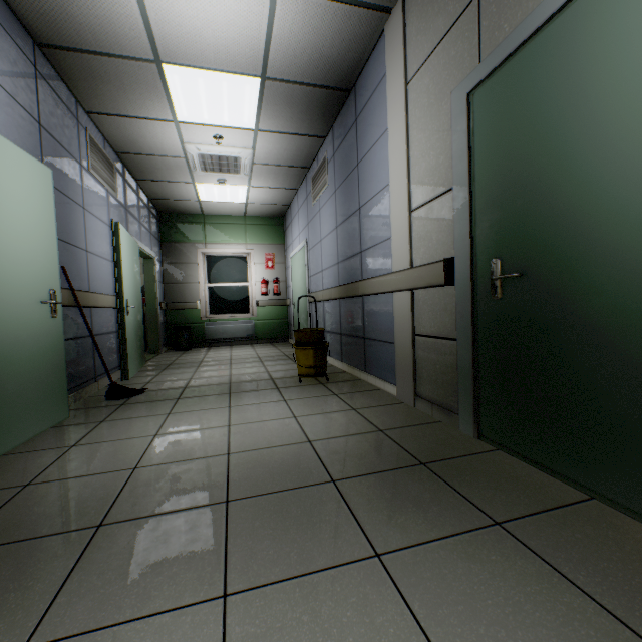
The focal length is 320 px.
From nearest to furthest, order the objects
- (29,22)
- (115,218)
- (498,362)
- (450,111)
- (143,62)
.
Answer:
(498,362)
(450,111)
(29,22)
(143,62)
(115,218)

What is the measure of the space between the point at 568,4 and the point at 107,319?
4948mm

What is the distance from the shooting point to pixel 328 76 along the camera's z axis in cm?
339

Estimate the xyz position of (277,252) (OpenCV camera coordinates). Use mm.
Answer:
(-1147, -1806, 8438)

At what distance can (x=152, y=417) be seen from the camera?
2.67 meters

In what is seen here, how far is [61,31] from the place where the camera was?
2.73 metres

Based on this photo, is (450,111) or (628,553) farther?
(450,111)

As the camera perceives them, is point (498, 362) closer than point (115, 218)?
Yes

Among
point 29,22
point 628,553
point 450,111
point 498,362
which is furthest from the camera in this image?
point 29,22

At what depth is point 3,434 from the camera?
1.98 metres

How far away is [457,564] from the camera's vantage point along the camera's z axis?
41.1 inches

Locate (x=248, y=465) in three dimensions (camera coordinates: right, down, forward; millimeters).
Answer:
(-400, 798, 1768)

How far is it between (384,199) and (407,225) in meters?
0.56

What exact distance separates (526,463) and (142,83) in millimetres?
4702

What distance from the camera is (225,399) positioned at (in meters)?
3.13

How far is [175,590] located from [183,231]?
26.3 feet

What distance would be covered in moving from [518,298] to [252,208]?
698 centimetres

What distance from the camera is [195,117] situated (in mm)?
4008

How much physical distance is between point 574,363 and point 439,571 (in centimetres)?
102

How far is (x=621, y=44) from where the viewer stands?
118cm

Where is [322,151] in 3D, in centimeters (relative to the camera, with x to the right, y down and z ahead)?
(2, -255, 485)

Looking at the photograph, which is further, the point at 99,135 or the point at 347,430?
the point at 99,135

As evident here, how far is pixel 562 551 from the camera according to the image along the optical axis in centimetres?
108
